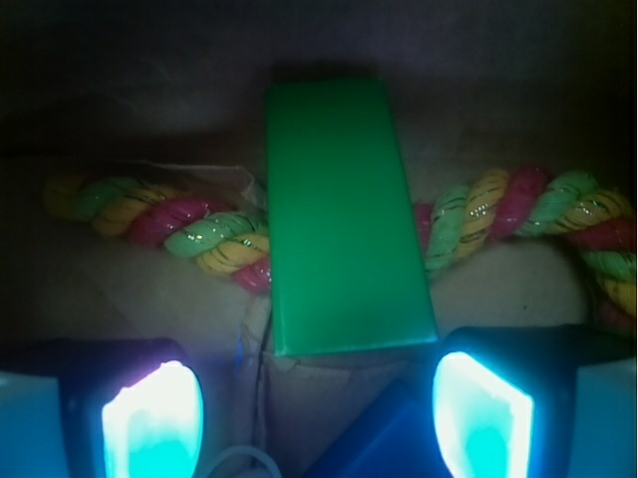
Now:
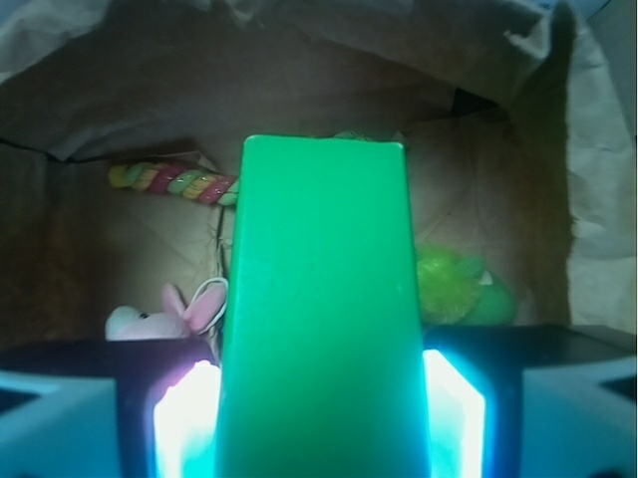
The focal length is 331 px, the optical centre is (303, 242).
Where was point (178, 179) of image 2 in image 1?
[191, 233]
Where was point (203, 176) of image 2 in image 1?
[247, 237]
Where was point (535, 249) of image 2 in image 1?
out of view
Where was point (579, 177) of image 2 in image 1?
out of view
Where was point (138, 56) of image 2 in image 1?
out of view
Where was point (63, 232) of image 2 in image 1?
out of view
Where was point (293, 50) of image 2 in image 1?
out of view
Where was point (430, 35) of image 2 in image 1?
out of view
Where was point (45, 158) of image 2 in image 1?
out of view
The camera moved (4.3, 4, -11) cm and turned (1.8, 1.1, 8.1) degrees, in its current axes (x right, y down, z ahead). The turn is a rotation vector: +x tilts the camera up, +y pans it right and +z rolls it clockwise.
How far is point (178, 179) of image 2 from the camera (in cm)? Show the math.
Match in image 1: (191, 233)
Lens distortion: small
Corrected for the turn = (191, 233) rotated by (-1.8, -1.1, -8.1) degrees = (184, 260)
Disparity in y = 260 − 179 = 81 px
Pixels from centre = 260 − 242 = 18 px
Depth = (focal length × move down − pixels from centre × move ahead) ÷ disparity = (331 × 4 − 18 × (-11)) ÷ 81 = (1324 − (-198)) ÷ 81 = 1522 ÷ 81 = 18.8 cm
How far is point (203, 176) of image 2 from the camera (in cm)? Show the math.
Match in image 1: (247, 237)
Lens distortion: small
Corrected for the turn = (247, 237) rotated by (-1.8, -1.1, -8.1) degrees = (241, 256)
Disparity in y = 256 − 176 = 80 px
Pixels from centre = 256 − 242 = 14 px
Depth = (focal length × move down − pixels from centre × move ahead) ÷ disparity = (331 × 4 − 14 × (-11)) ÷ 80 = (1324 − (-154)) ÷ 80 = 1478 ÷ 80 = 18.5 cm
